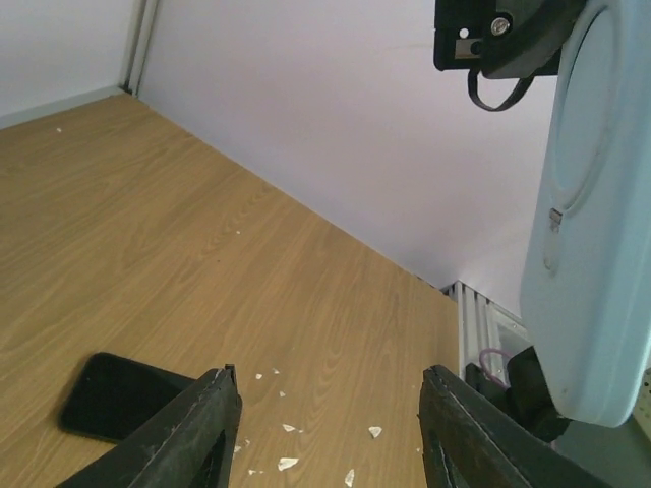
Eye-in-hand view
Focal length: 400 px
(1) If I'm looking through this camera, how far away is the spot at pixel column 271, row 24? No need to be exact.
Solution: 627 mm.
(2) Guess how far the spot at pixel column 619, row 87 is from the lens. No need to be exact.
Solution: 79 mm.
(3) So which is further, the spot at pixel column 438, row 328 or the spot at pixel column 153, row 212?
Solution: The spot at pixel column 438, row 328.
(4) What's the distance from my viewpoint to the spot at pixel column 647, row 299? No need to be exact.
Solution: 75 mm.
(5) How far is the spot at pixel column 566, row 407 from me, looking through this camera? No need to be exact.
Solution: 87 mm.
